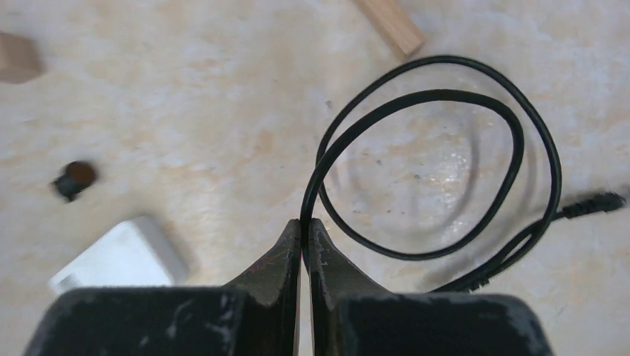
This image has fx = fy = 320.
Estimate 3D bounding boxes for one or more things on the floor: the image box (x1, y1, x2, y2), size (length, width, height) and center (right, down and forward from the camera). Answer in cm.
- small black cylindrical part: [53, 161, 97, 202]; [3.8, 2.2, 2.0]; [-20.5, 0.3, 27.2] cm

